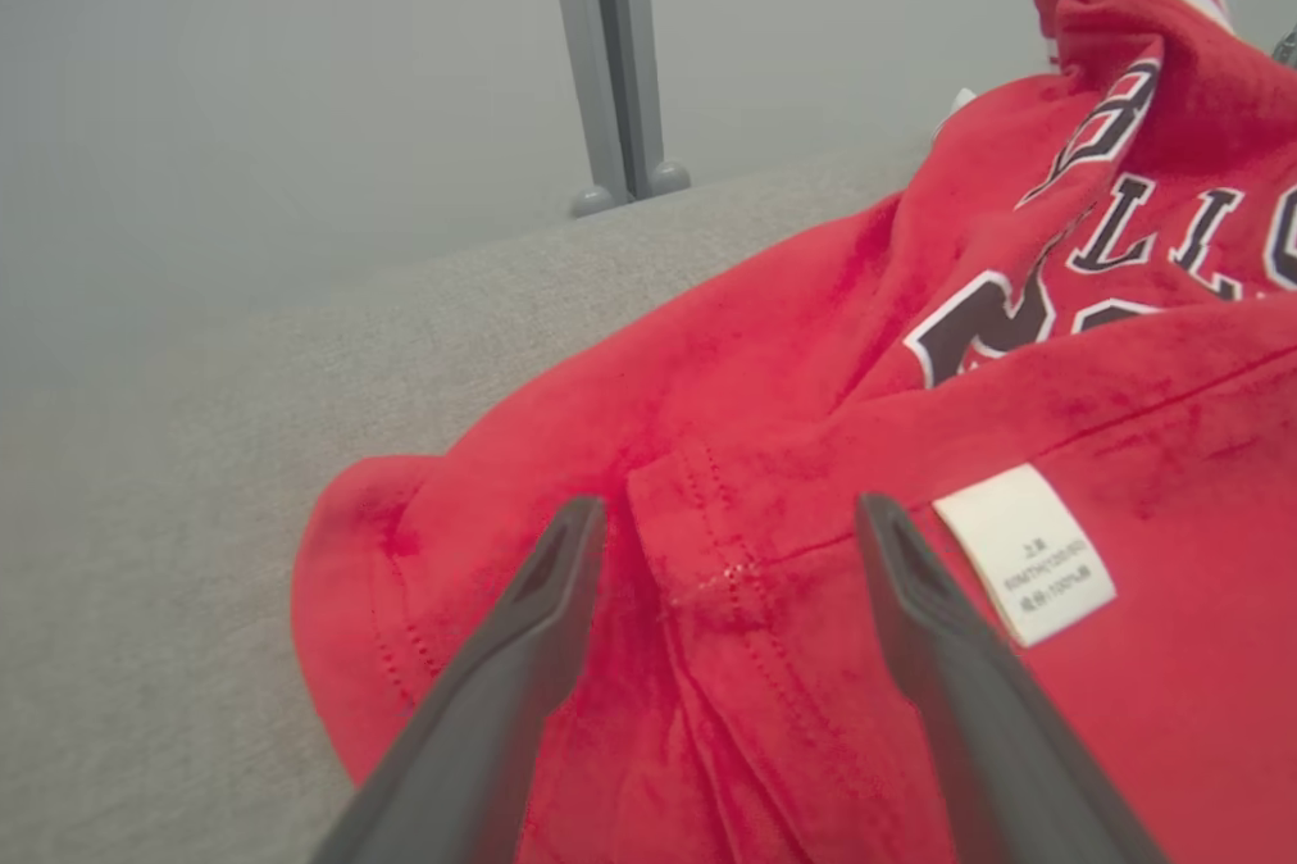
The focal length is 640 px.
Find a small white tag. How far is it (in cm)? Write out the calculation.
Location: (1016, 531)
Edges: (985, 480), (1072, 622)
Apparent size = sqrt((1072 - 985)**2 + (622 - 480)**2) = 167 px
Physical size ~ 3.1 cm
Distance from the camera = focal length * physical size / apparent size = 640 * 3.1 / 167 = 11.9 cm
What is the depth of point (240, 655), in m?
0.133
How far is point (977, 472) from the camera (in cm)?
13.2
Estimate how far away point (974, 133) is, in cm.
20.9
